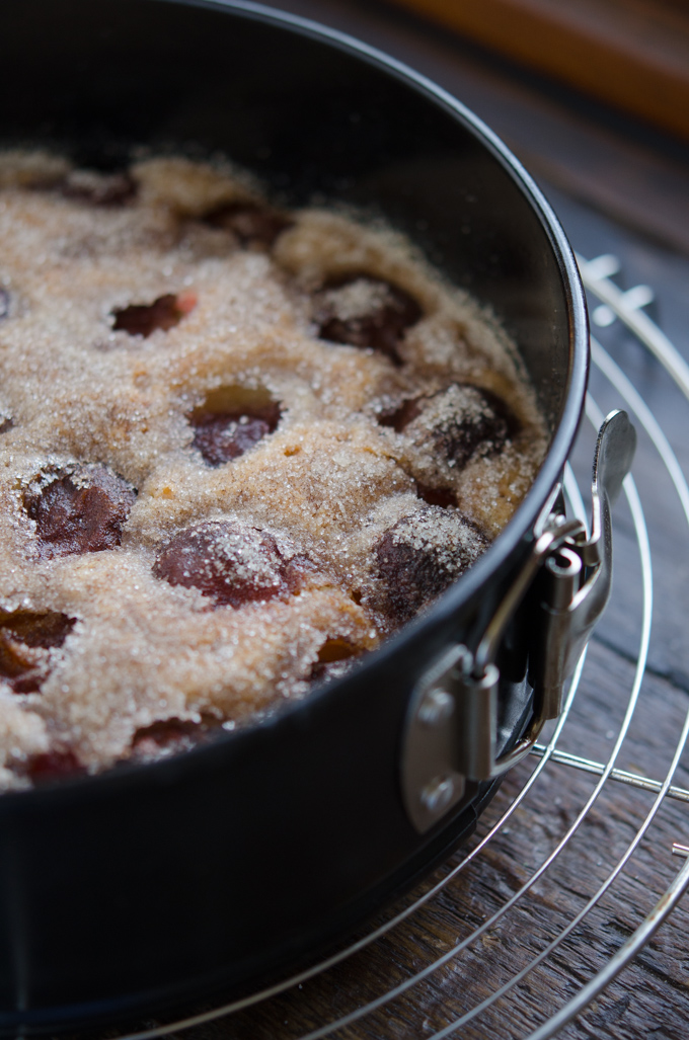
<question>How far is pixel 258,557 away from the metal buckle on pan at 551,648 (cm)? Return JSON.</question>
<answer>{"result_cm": 5.8}</answer>
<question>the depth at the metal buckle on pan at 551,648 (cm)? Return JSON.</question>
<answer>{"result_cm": 21.3}</answer>
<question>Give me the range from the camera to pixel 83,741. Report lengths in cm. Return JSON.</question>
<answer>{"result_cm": 21.0}</answer>
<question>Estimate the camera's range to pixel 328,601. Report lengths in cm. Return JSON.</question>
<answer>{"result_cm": 23.5}</answer>
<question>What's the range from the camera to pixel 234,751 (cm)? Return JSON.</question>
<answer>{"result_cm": 17.7}</answer>
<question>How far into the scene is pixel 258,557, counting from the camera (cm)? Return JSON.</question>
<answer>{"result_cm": 23.9}</answer>
